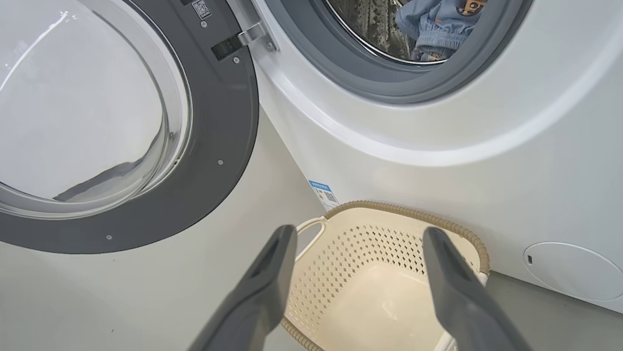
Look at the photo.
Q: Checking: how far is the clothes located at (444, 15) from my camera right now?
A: The distance from the camera to the clothes located at (444, 15) is 33.5 cm.
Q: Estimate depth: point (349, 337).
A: The depth of point (349, 337) is 48.9 cm.
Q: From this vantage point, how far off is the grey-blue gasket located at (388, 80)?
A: The estimated depth of the grey-blue gasket located at (388, 80) from the camera is 35.6 cm.
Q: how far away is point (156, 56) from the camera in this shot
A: Point (156, 56) is at a depth of 38.9 cm.
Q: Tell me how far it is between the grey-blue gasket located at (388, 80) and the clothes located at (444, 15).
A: In the real scene, the grey-blue gasket located at (388, 80) and the clothes located at (444, 15) are separated by 9.1 cm, point to point.
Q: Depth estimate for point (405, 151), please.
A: Point (405, 151) lies at roughly 39.1 cm from the camera.
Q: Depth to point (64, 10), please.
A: The camera sees point (64, 10) at a depth of 34.8 cm.
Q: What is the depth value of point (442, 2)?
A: In camera coordinates, point (442, 2) has a depth of 33.9 cm.
